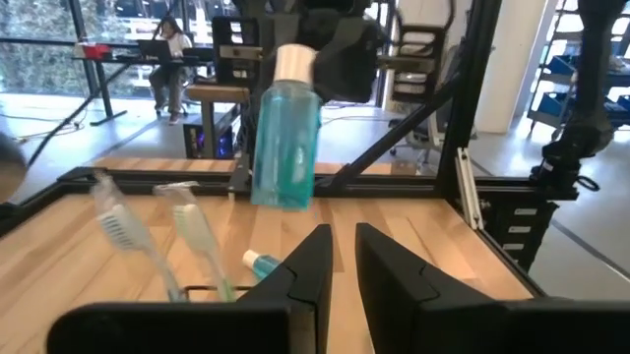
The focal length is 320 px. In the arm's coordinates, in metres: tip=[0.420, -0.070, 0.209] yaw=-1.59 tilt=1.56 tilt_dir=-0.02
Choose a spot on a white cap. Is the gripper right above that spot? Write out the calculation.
White cap: pixel (296, 54)
Where the gripper would land: below the image
Offset right in the image ≈ -0.024 m
Offset up in the image ≈ 0.095 m
Image right, in the arm's axes = (cos(yaw), sin(yaw)) = (cos(-1.59), sin(-1.59)) = (-0.019, -1.000)
Image up, in the arm's axes = (-sin(yaw), cos(yaw)) = (1.000, -0.019)
Move = offset right · image right + offset up · image up = -0.024 · (-0.019, -1.000) + 0.095 · (1.000, -0.019) = (0.095, 0.022) m
New position = tip + move = (0.420, -0.070) + (0.095, 0.022) = (0.515, -0.048) m
Distance to move = √(0.095² + 0.022²) = 0.098 m
Lined up (within 0.02 m)? 0.098 ≥ 0.02, so no
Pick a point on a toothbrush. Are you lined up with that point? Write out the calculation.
Toothbrush: pixel (125, 230)
Where the gripper would land: below the image
Offset right in the image ≈ -0.115 m
Offset up in the image ≈ 0.060 m
Image right, in the arm's axes = (cos(yaw), sin(yaw)) = (cos(-1.59), sin(-1.59)) = (-0.019, -1.000)
Image up, in the arm's axes = (-sin(yaw), cos(yaw)) = (1.000, -0.019)
Move = offset right · image right + offset up · image up = -0.115 · (-0.019, -1.000) + 0.060 · (1.000, -0.019) = (0.062, 0.114) m
New position = tip + move = (0.420, -0.070) + (0.062, 0.114) = (0.482, 0.044) m
Distance to move = √(0.062² + 0.114²) = 0.130 m
Lined up (within 0.02 m)? 0.130 ≥ 0.02, so no
